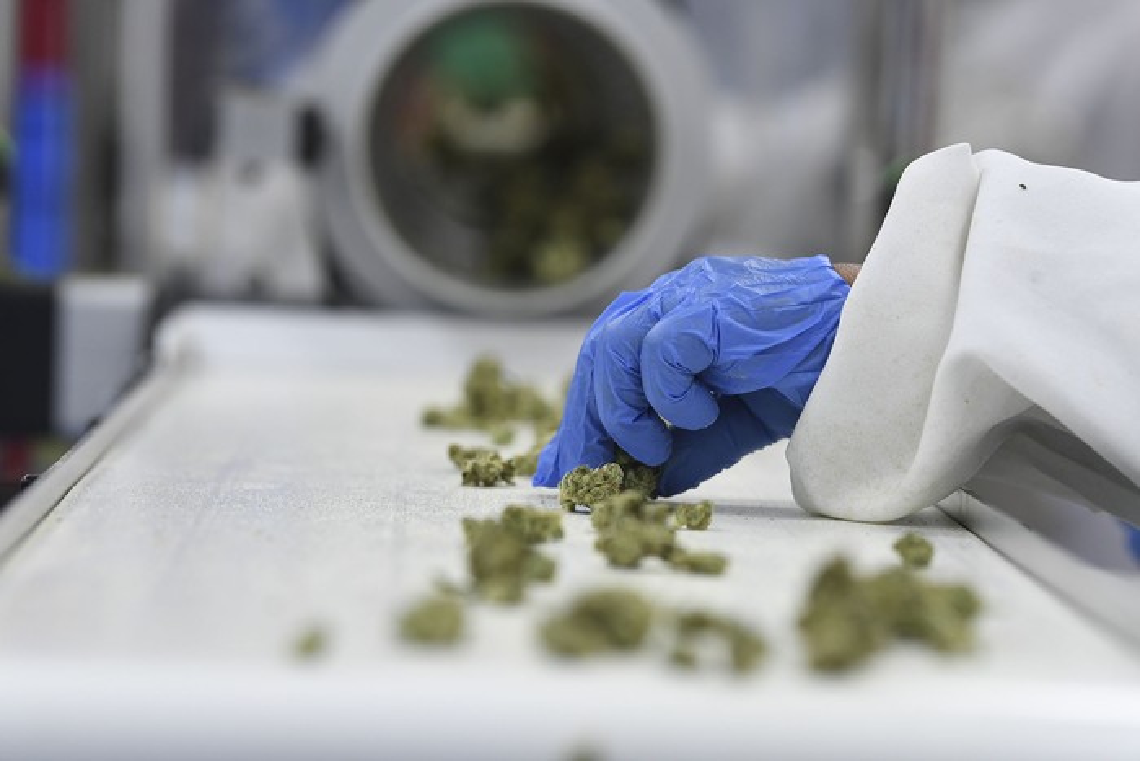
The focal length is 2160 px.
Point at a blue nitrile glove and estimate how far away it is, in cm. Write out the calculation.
Pixel: (697, 367)
Endpoints: (534, 478), (844, 282)
Apparent size = √((844 − 534)² + (478 − 282)²) = 367 px
Real size ≈ 15.0 cm
Depth = focal length × real size / apparent size = 2160 × 15.0 / 367 = 88.3 cm
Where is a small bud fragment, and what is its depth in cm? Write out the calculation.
Pixel: (600, 624)
Endpoints: (543, 639), (652, 610)
Apparent size = √((652 − 543)² + (639 − 610)²) = 113 px
Real size ≈ 3.6 cm
Depth = focal length × real size / apparent size = 2160 × 3.6 / 113 = 68.8 cm
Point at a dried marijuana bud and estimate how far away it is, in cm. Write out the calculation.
Pixel: (881, 615)
Endpoints: (800, 620), (979, 608)
Apparent size = √((979 − 800)² + (620 − 608)²) = 179 px
Real size ≈ 5.8 cm
Depth = focal length × real size / apparent size = 2160 × 5.8 / 179 = 70.0 cm
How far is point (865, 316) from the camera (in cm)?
86.1
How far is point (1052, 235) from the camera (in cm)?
85.0
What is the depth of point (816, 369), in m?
0.884
